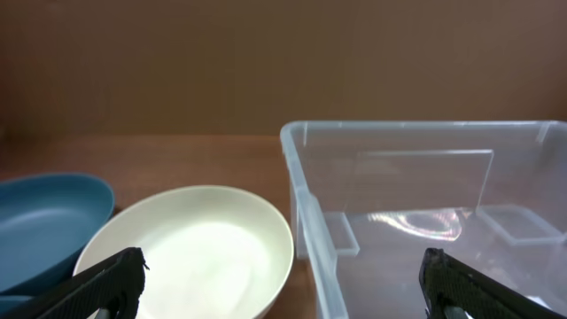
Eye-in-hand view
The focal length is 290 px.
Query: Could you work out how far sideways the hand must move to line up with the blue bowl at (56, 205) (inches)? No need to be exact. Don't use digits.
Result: Left by twelve inches
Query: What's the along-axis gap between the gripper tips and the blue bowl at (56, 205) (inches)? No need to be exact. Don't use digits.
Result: Ten inches
